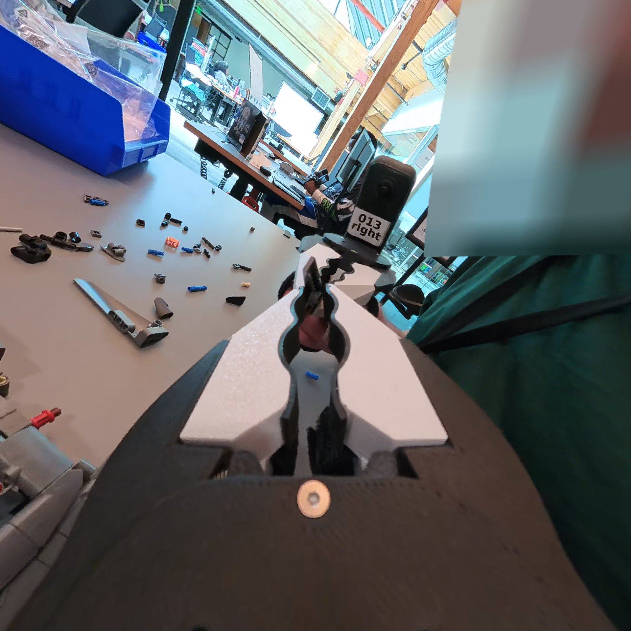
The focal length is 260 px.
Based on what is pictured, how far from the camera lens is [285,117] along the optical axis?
4.976 meters

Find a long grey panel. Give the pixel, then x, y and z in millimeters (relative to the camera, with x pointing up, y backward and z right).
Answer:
(116,314), at (1, -214, -161)

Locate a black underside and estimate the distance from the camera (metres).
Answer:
(309, 274), 0.145 metres

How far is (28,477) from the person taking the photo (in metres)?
0.101

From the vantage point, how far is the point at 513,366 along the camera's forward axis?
23.4 centimetres

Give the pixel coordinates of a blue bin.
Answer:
(68, 102)

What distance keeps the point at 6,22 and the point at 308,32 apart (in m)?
6.812

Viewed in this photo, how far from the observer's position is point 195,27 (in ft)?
16.329

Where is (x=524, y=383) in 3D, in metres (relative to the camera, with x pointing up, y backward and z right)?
(-0.056, -0.217, 0.171)

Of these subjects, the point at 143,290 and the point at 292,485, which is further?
the point at 143,290

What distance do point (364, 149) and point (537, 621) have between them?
196.3 centimetres

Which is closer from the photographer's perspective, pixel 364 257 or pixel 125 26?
pixel 364 257

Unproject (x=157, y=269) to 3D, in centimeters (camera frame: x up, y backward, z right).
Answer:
(5.1, -29.6, -17.7)

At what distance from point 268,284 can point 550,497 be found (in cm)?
38.1

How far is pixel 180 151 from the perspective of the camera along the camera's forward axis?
3.148 meters

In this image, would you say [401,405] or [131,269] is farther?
[131,269]

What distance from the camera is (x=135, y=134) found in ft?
1.374

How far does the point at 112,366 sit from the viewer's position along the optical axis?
0.628 feet

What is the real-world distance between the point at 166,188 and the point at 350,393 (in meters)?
0.542

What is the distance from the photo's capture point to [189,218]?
437mm
